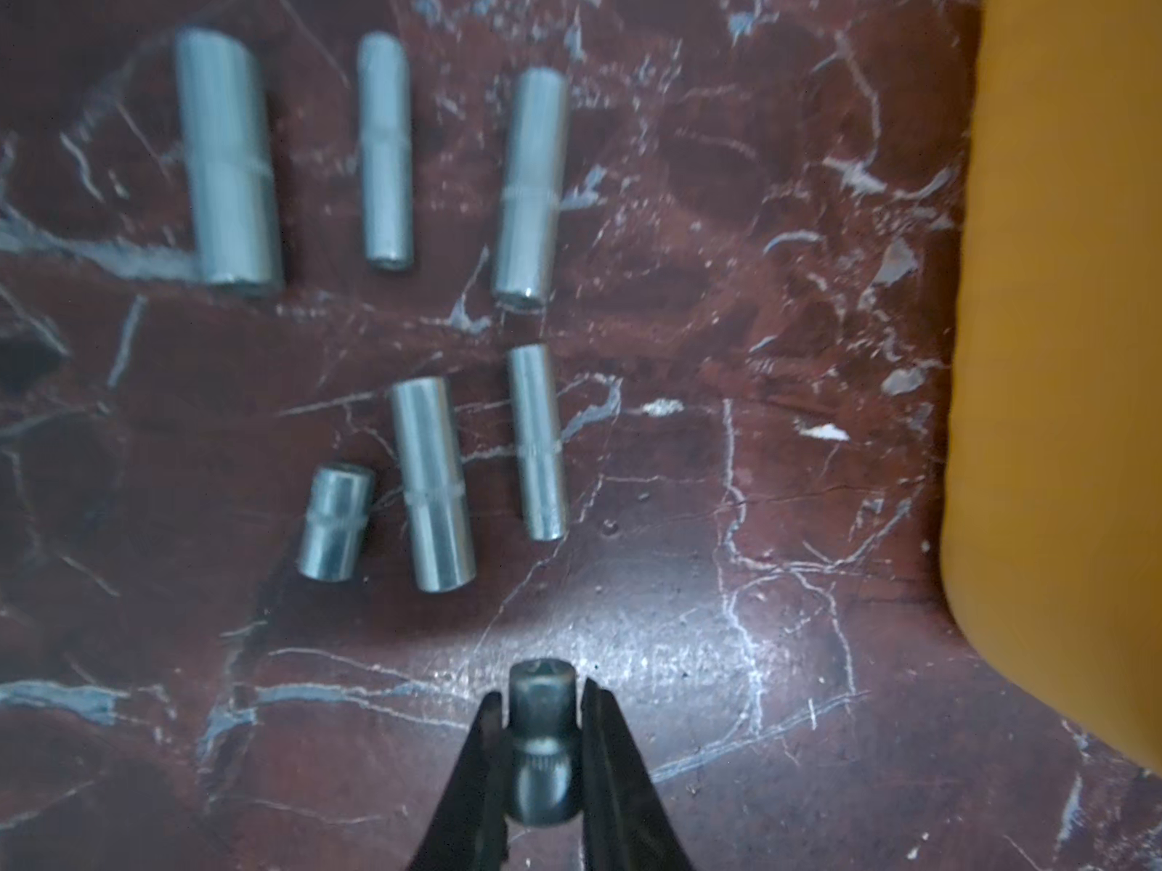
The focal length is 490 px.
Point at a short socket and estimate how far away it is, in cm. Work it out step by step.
Pixel: (525, 252)
Endpoints: (504, 186), (560, 192)
Span in pixels = √((560 − 504)² + (192 − 186)²) = 56 px
Real span ≈ 1.3 cm
Distance from the camera = focal length × real span ÷ span in pixels = 490 × 1.3 ÷ 56 = 11.4 cm
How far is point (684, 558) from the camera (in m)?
0.138
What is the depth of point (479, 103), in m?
0.123
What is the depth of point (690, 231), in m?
0.132
